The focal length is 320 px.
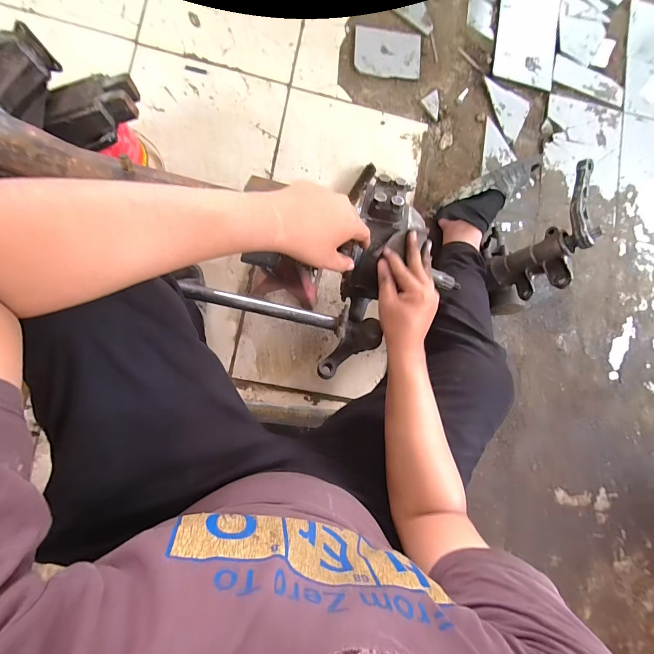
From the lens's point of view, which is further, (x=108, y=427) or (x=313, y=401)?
(x=313, y=401)

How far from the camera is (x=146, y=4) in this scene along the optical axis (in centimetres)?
75.1

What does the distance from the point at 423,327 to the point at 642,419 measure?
2.902ft

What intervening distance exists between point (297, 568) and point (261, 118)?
0.924m

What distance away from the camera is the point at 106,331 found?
0.916 feet

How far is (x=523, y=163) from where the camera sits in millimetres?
752

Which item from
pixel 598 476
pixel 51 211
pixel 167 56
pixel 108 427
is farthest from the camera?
pixel 598 476

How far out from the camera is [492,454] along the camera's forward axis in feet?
2.756

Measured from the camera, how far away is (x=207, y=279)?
79.1 cm

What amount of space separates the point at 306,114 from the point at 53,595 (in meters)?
0.958

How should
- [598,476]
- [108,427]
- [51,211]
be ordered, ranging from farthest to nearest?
[598,476]
[108,427]
[51,211]

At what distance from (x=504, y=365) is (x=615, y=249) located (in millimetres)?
676

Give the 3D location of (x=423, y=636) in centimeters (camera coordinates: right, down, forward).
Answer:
(6.7, 21.5, 22.0)

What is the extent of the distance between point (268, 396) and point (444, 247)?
22.45 inches

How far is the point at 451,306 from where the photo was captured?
660 mm

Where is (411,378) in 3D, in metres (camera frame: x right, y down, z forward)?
(0.120, 0.073, 0.449)

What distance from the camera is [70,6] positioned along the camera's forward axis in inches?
28.35

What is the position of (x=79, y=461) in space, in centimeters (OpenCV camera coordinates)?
(-22.4, 12.2, 28.7)

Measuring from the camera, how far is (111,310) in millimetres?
280

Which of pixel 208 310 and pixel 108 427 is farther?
pixel 208 310

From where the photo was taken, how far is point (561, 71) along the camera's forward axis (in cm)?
89.0

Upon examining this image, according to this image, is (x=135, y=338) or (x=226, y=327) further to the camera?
(x=226, y=327)

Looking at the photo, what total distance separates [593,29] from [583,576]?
1480 millimetres
